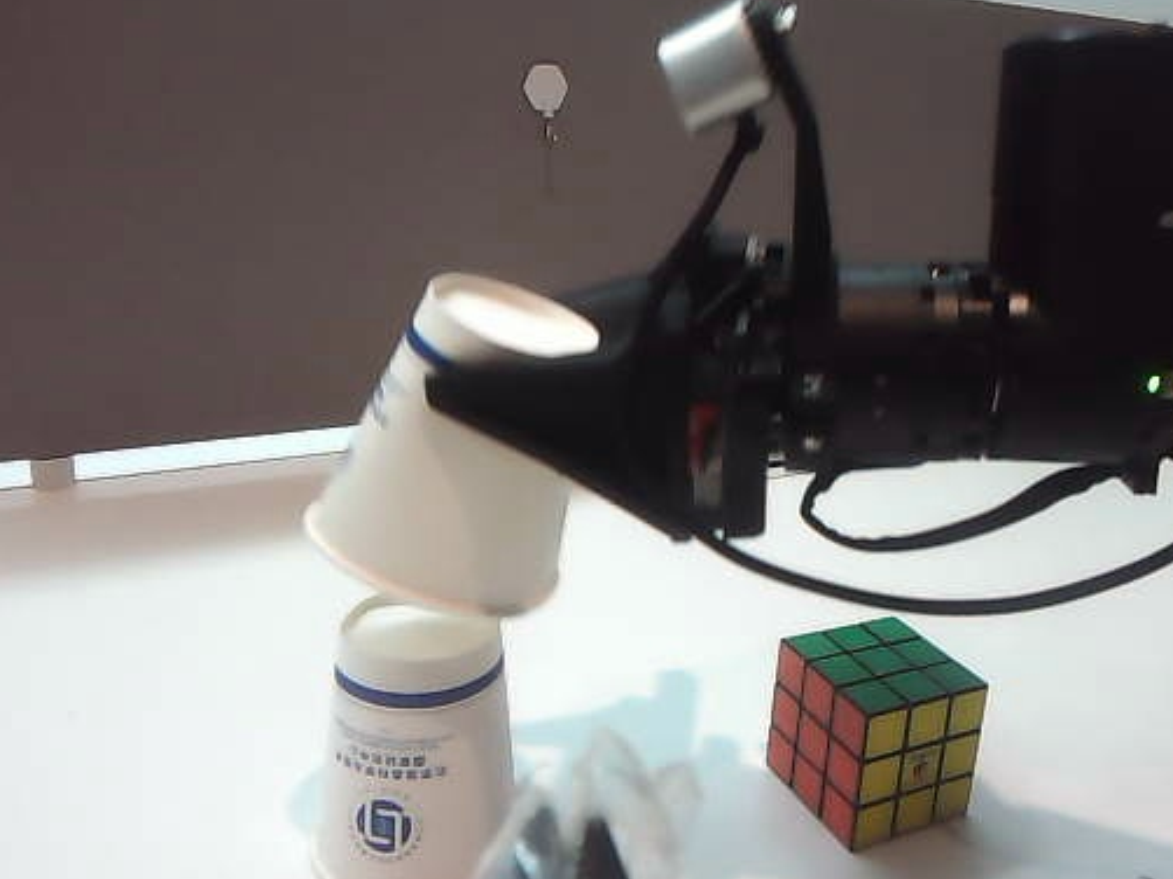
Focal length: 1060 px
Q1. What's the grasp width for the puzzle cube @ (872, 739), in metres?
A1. It measures about 0.076 metres.

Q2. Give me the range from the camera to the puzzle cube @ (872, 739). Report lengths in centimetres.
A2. Roughly 37.2 centimetres.

